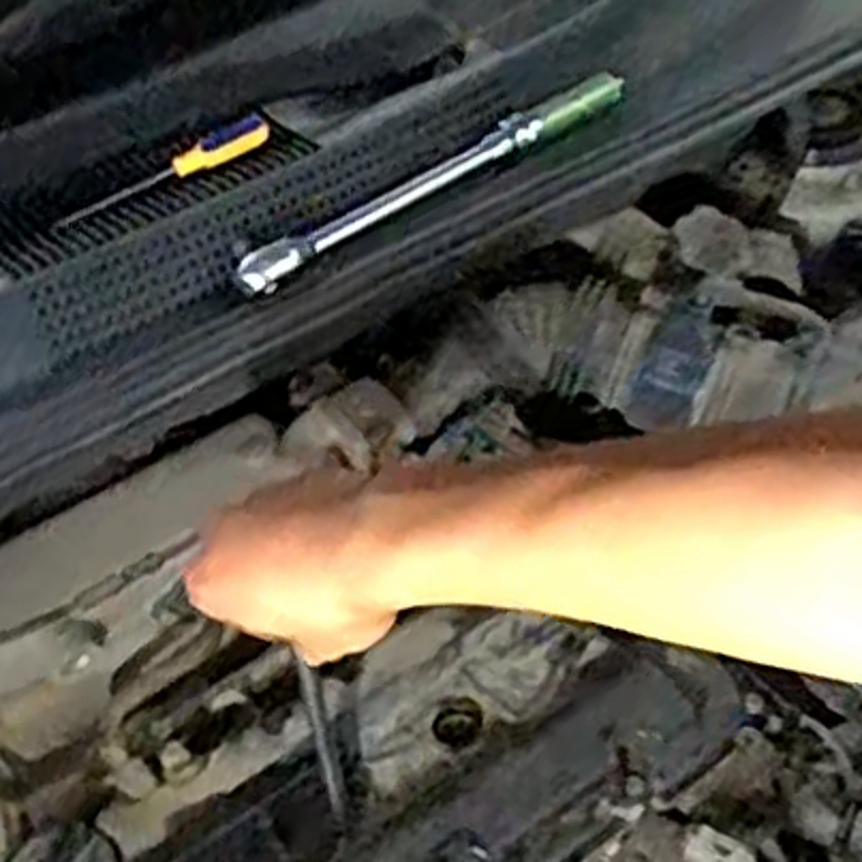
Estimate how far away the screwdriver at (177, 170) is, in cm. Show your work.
Edge pixels: (56, 226), (271, 125)
True size across the view ≈ 13.2 cm
Apparent size = √((271 - 56)² + (226 - 125)²) = 238 px
Focal length ≈ 1300 px
Distance = focal length × true size / apparent size = 1300 × 13.2 / 238 = 72.1 cm
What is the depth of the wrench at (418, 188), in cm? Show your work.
Edge pixels: (236, 286), (621, 78)
True size across the view ≈ 25.2 cm
Apparent size = √((621 - 236)² + (286 - 78)²) = 438 px
Distance = focal length × true size / apparent size = 1300 × 25.2 / 438 = 74.8 cm
